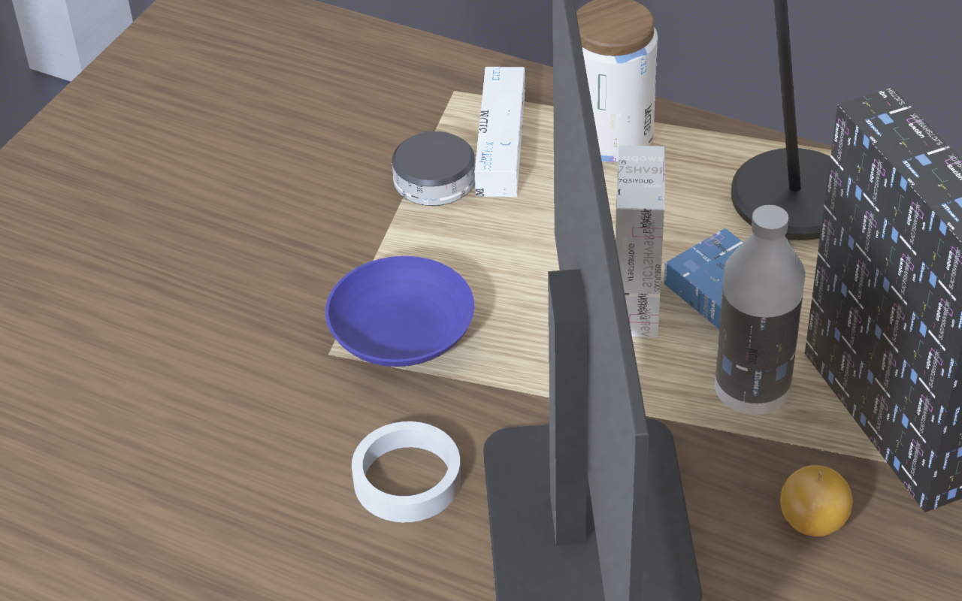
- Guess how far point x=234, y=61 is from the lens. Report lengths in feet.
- 6.8 ft
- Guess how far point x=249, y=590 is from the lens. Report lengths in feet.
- 5.1 ft
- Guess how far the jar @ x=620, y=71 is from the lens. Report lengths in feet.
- 6.0 ft
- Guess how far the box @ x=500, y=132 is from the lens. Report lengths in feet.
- 6.2 ft
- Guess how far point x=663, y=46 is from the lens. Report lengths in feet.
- 10.5 ft
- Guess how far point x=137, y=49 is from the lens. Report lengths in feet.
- 6.8 ft
